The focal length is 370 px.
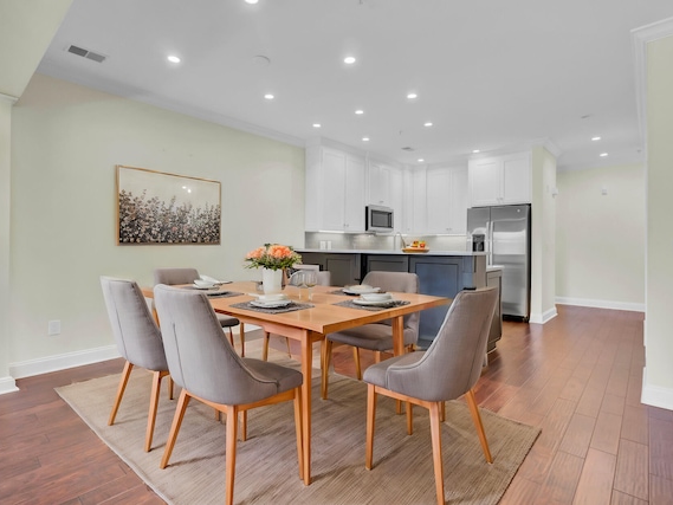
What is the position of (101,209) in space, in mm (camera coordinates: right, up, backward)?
(-2149, 389, -3398)

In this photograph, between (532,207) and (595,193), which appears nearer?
(532,207)

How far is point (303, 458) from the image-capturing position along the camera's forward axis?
168cm

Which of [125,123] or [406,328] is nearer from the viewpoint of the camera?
[406,328]

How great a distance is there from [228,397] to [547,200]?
18.2 ft

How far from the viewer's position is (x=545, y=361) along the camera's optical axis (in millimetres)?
3547

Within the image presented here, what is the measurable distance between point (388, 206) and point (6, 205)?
5.11 metres

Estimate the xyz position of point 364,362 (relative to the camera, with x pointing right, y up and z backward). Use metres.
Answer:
(0.26, -0.99, -3.38)

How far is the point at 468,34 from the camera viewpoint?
8.47 feet

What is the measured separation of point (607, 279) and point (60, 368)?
25.5 ft

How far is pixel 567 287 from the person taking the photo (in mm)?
6872

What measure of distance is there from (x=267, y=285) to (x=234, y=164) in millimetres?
2505

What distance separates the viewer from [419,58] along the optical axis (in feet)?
9.54

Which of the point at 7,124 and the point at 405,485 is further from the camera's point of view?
the point at 7,124

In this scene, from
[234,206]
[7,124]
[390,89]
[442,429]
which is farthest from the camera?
[234,206]

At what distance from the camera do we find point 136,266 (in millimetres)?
3625

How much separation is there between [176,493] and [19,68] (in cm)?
266

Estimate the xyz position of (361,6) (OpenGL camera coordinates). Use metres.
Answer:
(0.15, 1.50, -2.27)

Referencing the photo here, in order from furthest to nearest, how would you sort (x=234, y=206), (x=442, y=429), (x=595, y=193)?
(x=595, y=193) → (x=234, y=206) → (x=442, y=429)

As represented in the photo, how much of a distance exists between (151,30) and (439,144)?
13.2ft

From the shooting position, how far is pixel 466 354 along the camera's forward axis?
1601 millimetres

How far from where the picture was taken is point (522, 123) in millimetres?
4468

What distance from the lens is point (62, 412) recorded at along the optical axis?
2.39 m
